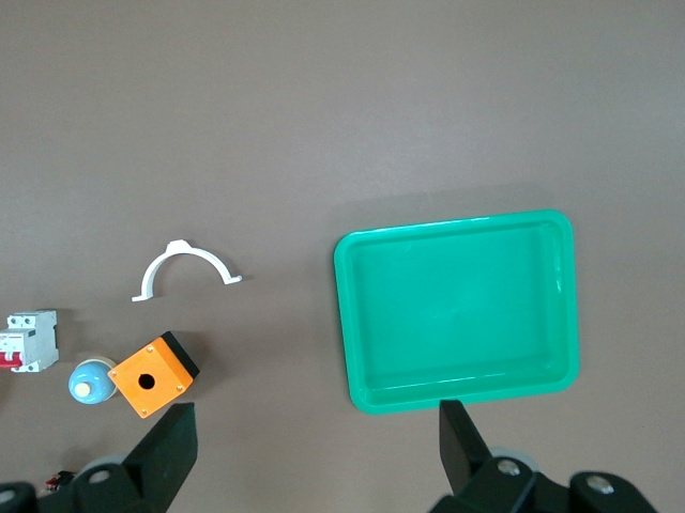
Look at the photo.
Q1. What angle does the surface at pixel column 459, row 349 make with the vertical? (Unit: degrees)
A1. 90

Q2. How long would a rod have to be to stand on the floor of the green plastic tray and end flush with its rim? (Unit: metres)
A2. 0.023

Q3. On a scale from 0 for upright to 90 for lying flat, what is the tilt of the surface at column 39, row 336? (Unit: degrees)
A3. 1

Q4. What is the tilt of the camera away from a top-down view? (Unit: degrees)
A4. 6

